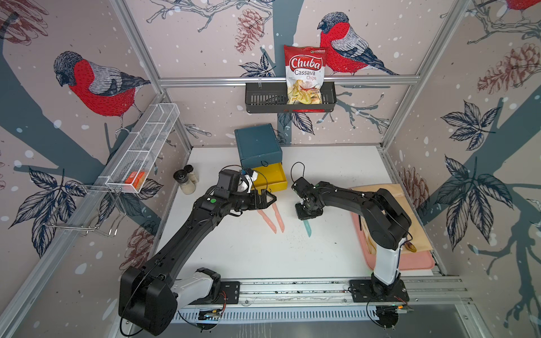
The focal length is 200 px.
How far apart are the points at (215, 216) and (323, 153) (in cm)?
82.8
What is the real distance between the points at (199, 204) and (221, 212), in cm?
6.4
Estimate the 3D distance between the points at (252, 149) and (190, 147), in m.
0.540
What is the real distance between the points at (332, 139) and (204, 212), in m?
0.943
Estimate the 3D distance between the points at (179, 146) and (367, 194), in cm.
104.1
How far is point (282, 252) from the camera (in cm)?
84.5
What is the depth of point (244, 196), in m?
0.677
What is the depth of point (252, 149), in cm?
90.9
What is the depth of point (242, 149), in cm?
90.9
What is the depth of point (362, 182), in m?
1.063
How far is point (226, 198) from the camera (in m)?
0.609
